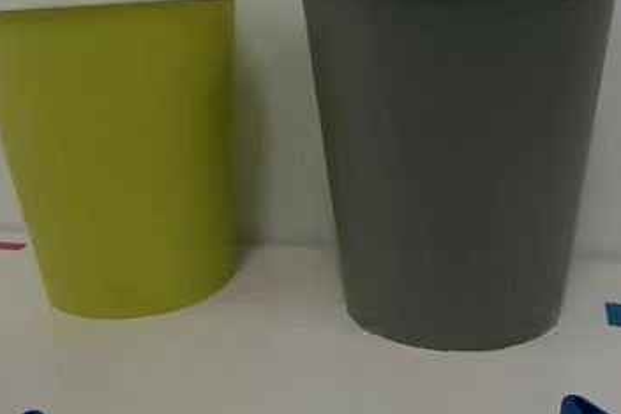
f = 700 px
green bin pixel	(113, 161)
